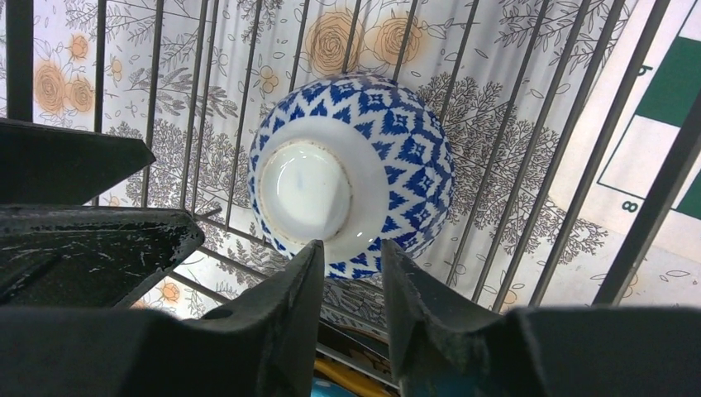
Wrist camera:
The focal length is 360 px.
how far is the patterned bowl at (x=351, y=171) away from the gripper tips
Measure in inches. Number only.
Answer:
1.2
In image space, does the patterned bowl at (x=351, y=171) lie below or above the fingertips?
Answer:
above
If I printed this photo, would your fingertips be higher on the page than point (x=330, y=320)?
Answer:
yes
